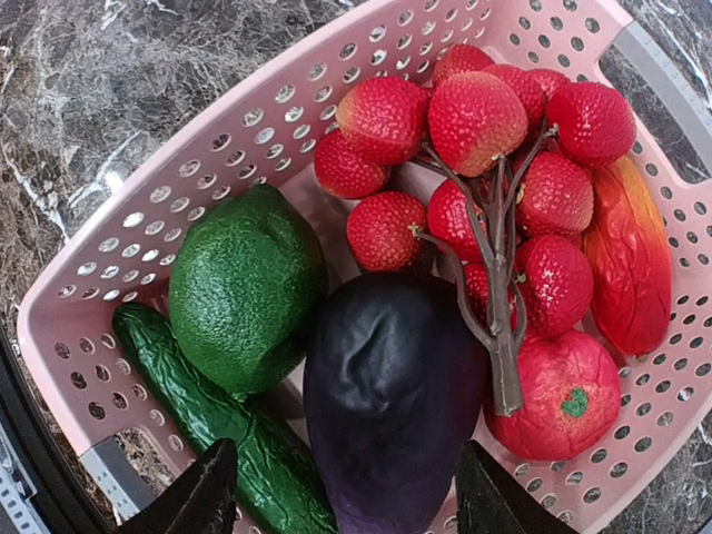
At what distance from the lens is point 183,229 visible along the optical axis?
15.9cm

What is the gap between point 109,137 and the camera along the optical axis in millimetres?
211

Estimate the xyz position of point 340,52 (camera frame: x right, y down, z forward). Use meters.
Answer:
(-0.002, -0.080, 0.127)

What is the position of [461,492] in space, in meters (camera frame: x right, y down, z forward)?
(0.031, 0.060, 0.087)

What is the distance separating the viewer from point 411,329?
123mm

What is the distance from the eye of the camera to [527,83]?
13.5 cm

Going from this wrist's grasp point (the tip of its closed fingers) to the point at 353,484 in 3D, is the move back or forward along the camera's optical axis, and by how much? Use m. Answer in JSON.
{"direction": "forward", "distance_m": 0.031}

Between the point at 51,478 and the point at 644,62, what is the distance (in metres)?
0.44

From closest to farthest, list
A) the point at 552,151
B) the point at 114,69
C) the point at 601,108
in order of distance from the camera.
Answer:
the point at 601,108 < the point at 552,151 < the point at 114,69

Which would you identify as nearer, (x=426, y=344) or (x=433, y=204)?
(x=426, y=344)

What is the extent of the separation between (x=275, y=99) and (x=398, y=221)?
0.233 ft

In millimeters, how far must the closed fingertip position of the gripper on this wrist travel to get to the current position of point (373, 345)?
40

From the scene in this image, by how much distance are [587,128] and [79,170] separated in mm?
289

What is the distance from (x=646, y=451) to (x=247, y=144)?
0.667 ft

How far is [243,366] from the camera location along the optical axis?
13.8 cm

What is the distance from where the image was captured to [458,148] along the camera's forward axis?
0.13 meters

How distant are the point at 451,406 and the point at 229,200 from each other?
0.380ft

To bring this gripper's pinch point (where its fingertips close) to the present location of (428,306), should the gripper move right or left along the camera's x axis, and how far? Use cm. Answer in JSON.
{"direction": "right", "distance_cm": 2.8}

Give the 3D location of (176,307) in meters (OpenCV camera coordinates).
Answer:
(-0.067, 0.016, 0.140)

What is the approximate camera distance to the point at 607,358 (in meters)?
0.13

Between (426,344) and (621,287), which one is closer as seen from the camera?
(426,344)

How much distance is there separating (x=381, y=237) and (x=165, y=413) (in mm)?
126

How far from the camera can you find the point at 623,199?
146 mm

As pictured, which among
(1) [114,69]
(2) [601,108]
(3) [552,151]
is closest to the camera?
(2) [601,108]

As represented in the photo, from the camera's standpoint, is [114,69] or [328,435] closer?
[328,435]

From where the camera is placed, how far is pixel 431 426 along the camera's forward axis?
0.12 metres

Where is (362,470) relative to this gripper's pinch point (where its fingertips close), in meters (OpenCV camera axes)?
(0.006, 0.020, 0.030)
